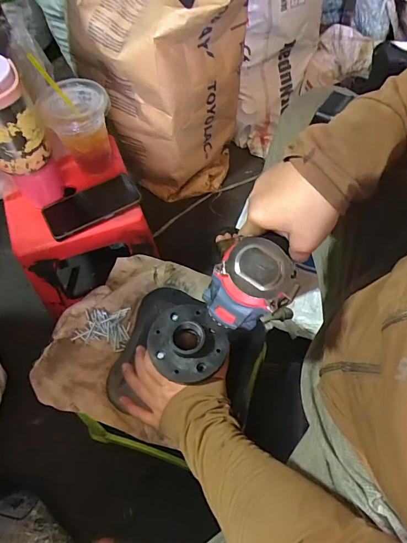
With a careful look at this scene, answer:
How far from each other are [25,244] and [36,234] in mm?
25

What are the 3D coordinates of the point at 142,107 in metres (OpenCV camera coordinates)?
(-0.126, -0.338, 0.788)

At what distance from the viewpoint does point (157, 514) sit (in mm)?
668

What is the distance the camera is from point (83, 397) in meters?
0.487

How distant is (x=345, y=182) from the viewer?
28.7cm

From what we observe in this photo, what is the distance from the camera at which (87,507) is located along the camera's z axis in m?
0.654

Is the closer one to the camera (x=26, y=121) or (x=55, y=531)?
(x=26, y=121)

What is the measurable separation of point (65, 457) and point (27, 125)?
575 millimetres

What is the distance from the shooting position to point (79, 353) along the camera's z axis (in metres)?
0.522

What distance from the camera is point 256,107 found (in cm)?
96.1

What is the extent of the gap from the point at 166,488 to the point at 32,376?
36.3 cm

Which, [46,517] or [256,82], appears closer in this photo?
[46,517]

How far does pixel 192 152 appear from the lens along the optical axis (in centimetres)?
89.7

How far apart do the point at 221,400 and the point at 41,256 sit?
407 mm

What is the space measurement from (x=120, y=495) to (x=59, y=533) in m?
0.114

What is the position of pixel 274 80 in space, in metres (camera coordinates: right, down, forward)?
(0.178, -0.478, 0.957)

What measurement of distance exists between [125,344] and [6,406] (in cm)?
34.9

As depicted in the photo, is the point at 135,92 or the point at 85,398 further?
the point at 135,92

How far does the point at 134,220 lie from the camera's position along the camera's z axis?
0.676 meters

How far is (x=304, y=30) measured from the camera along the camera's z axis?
92.4 centimetres

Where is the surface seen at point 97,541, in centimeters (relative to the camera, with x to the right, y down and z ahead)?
(-17.1, 43.7, 61.8)

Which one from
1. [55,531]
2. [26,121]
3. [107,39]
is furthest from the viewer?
[107,39]

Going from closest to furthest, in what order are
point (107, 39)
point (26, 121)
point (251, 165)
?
1. point (26, 121)
2. point (107, 39)
3. point (251, 165)
